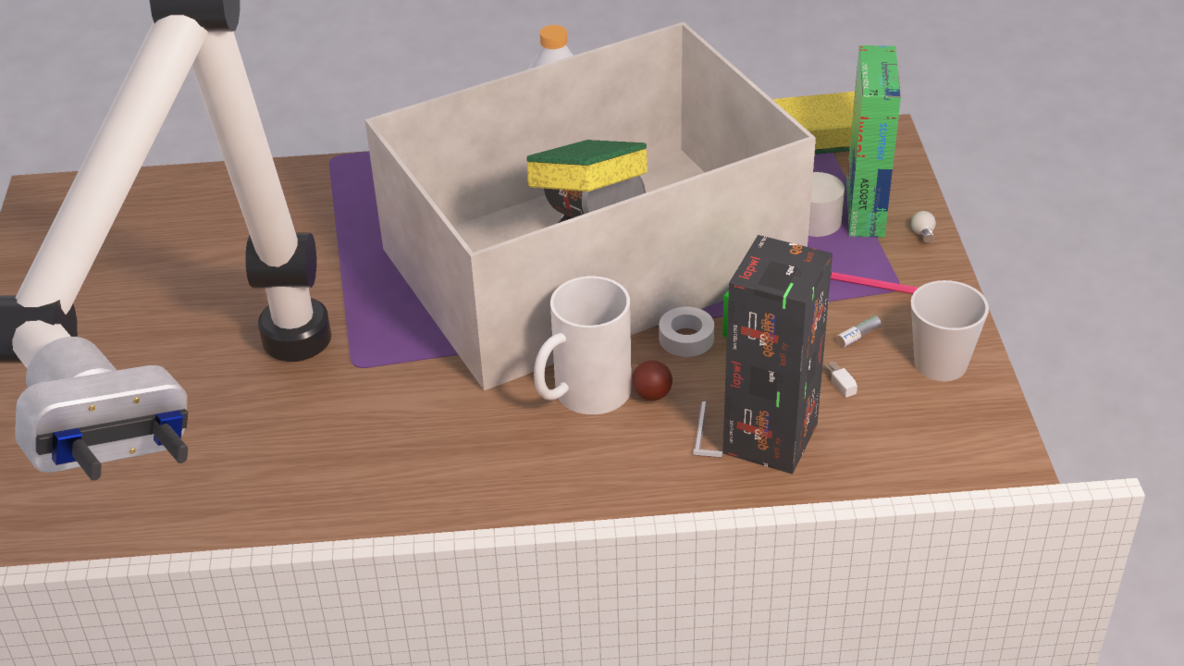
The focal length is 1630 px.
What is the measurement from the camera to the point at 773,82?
10.421ft

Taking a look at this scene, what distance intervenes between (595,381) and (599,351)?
3.9 cm

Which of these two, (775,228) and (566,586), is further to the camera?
(775,228)

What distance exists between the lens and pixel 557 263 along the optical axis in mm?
1564

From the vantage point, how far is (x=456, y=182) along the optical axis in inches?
70.16

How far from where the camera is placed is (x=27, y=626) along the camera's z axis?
1.323 m

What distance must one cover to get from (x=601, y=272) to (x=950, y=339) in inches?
13.46

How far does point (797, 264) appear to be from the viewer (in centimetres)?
142.3

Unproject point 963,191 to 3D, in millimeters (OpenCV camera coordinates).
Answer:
(658, -250, 2895)

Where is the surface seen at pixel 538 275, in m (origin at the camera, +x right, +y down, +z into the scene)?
(-0.051, -0.055, 1.562)

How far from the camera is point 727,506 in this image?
4.909 feet

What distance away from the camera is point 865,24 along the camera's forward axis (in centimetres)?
332.9

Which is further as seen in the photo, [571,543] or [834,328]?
[834,328]

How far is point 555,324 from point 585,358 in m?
0.043

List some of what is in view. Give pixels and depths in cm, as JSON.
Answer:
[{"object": "ball", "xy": [651, 380], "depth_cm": 157.6}, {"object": "cup", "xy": [942, 343], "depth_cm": 157.1}]

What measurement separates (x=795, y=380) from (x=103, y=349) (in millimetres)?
724

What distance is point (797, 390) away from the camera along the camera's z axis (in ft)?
4.767

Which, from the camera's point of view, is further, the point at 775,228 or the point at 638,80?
the point at 638,80
